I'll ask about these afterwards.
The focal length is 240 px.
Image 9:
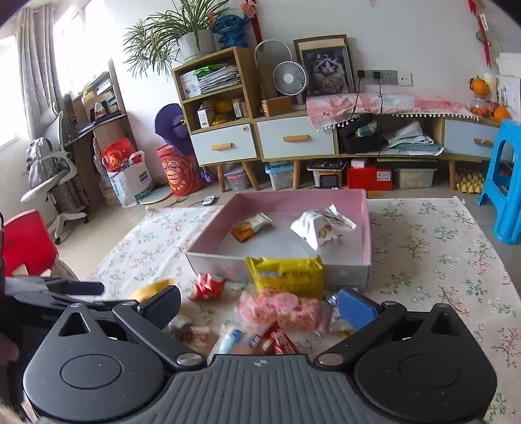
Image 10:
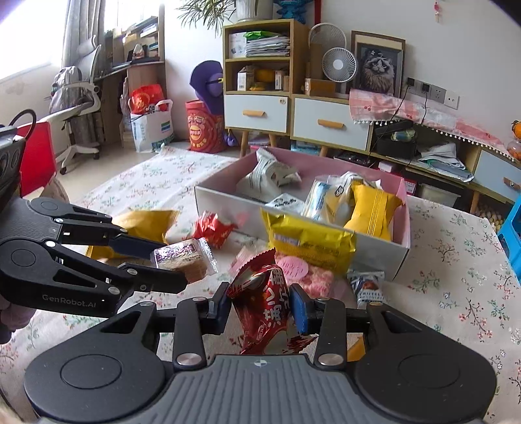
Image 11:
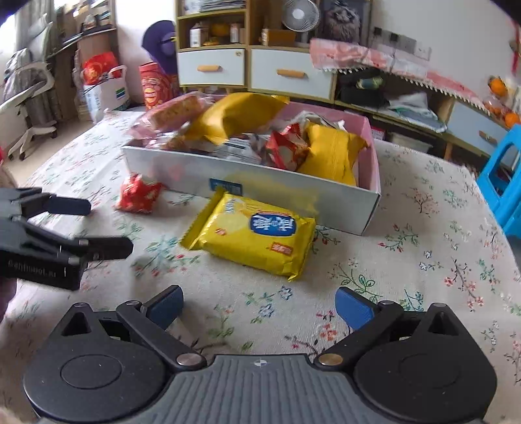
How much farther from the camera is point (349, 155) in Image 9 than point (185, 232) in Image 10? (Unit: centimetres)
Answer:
74.6 cm.
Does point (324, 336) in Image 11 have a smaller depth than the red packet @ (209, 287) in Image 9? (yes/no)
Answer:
Yes.
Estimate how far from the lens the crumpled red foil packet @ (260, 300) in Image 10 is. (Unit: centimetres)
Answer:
Roughly 11.9 cm.
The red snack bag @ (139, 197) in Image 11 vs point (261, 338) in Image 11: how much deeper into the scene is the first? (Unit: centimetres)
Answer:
Roughly 5.4 cm.
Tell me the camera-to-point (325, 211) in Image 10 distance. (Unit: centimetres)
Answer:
Roughly 27.0 cm.
